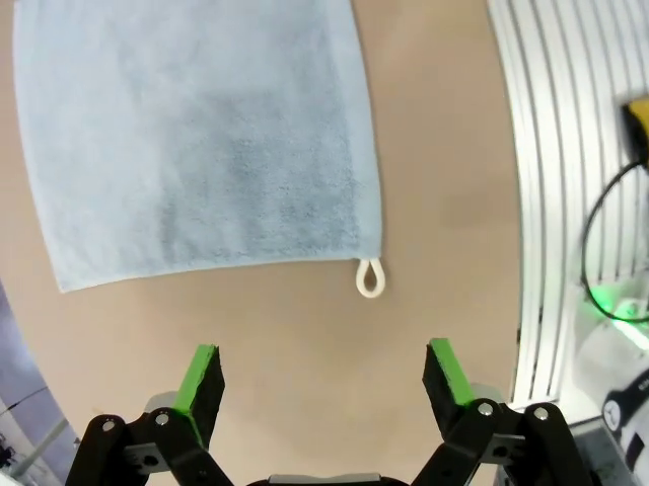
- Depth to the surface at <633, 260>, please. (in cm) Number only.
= 35.8
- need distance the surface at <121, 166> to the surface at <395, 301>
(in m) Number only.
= 0.254
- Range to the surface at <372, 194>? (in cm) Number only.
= 25.5
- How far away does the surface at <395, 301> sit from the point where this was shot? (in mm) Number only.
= 279
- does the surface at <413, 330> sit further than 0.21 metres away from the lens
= Yes.
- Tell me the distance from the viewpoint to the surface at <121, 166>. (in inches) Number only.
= 10.9
